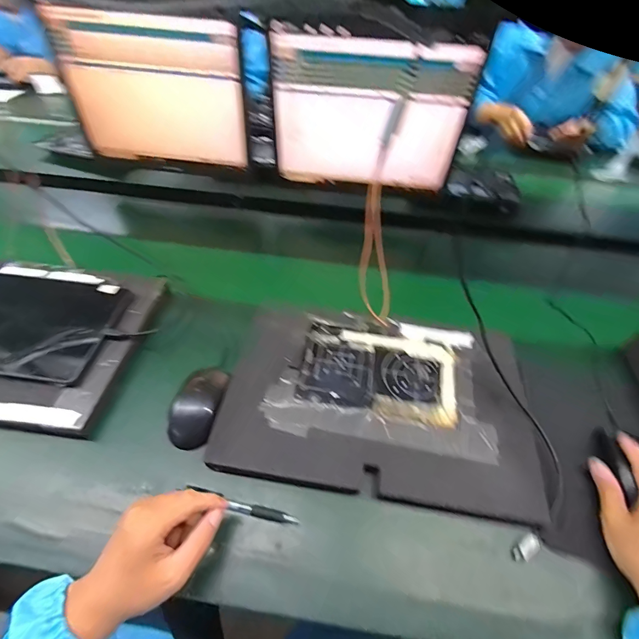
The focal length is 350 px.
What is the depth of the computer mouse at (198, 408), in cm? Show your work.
Edges: (209, 367), (178, 448)
Physical size across the line of sight ≈ 11.3 cm
Size in the image = √((209 − 178)² + (448 − 367)²) = 87 px
Depth = focal length × physical size / size in the image = 350 × 11.3 / 87 = 45.5 cm
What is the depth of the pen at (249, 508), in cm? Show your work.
Edges: (185, 488), (298, 522)
Physical size across the line of sight ≈ 13.0 cm
Size in the image = √((298 − 185)² + (522 − 488)²) = 118 px
Depth = focal length × physical size / size in the image = 350 × 13.0 / 118 = 38.6 cm
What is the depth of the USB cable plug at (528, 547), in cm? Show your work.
Edges: (513, 559), (539, 537)
Physical size across the line of sight ≈ 3.7 cm
Size in the image = √((539 − 513)² + (559 − 537)²) = 34 px
Depth = focal length × physical size / size in the image = 350 × 3.7 / 34 = 38.1 cm
